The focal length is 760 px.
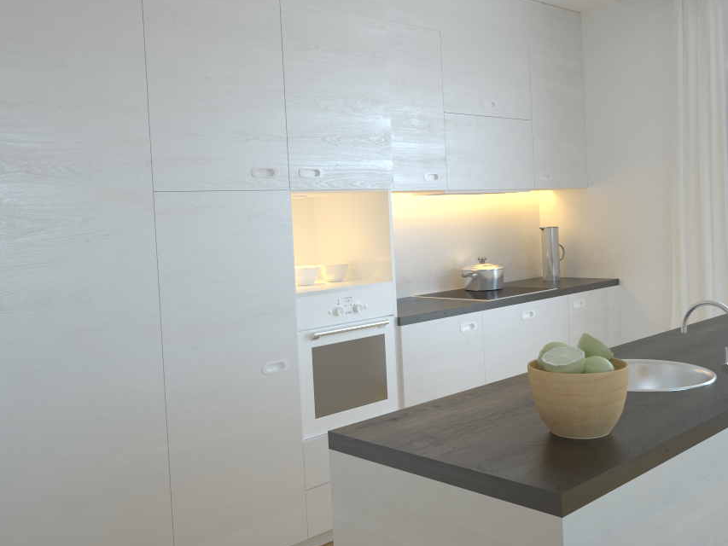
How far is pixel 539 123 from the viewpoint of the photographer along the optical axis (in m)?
4.60

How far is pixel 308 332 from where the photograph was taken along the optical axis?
3.19 meters

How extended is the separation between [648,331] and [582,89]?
1628 mm

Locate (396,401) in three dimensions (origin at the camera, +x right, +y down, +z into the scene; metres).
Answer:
(0.15, 0.60, 3.55)

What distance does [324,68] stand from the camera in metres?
3.20

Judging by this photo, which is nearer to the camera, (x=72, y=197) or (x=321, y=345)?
(x=72, y=197)

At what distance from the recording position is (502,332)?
4.05 m

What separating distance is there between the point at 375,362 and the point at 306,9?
1573mm

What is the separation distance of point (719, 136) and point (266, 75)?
2717 mm

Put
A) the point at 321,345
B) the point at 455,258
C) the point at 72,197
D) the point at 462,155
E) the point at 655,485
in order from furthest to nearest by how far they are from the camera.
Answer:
the point at 455,258 → the point at 462,155 → the point at 321,345 → the point at 72,197 → the point at 655,485

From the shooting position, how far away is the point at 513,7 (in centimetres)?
441

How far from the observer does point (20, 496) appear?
7.93ft

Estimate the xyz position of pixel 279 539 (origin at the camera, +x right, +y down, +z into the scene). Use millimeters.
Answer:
(-340, 1072, 3093)

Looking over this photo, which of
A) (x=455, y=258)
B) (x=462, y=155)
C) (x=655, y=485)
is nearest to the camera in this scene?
(x=655, y=485)

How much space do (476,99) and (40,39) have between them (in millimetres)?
2449

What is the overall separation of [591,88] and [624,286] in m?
1.31

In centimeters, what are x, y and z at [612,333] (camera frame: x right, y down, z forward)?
(159, 39, 482)

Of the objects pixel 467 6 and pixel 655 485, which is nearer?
pixel 655 485

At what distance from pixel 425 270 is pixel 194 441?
2.05m

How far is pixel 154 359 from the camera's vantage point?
271cm

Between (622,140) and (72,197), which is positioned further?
(622,140)

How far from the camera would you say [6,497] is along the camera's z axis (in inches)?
94.0

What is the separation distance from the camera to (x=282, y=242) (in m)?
3.07
